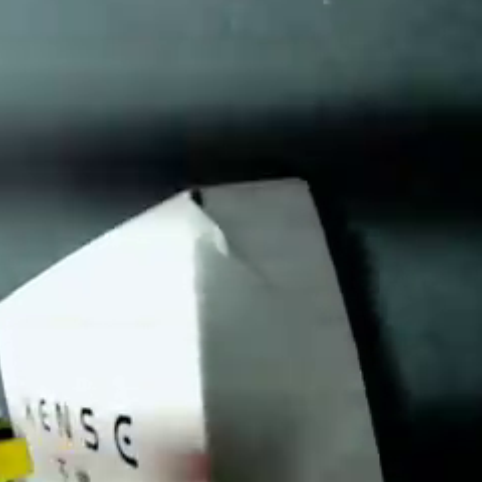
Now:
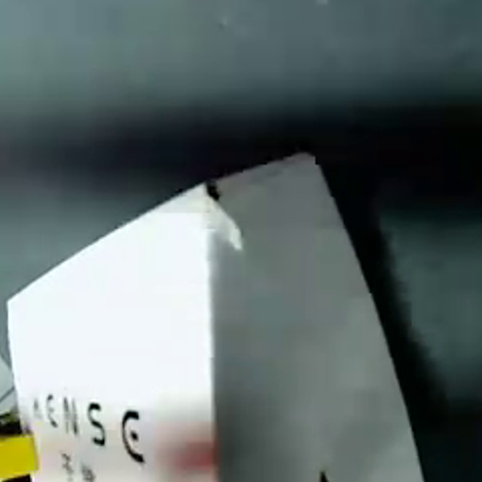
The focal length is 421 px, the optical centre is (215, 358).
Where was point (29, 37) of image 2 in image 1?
[53, 44]
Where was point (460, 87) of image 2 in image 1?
[448, 86]
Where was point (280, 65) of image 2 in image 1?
[279, 70]
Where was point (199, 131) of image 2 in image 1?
[198, 136]
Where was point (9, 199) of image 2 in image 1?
[11, 208]
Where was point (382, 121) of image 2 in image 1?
[373, 122]
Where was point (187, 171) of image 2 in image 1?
[183, 177]
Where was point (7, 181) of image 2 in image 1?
[12, 189]
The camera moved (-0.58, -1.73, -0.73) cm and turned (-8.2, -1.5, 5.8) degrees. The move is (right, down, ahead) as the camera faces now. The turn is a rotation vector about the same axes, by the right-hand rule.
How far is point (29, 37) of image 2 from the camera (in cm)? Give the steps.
In image 1: (53, 44)
Lens distortion: too large to triangulate
Depth by eye ≈ 14.4 cm
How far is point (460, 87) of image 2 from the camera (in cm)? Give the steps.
In image 1: (448, 86)
Lens distortion: too large to triangulate
Depth by eye ≈ 6.6 cm
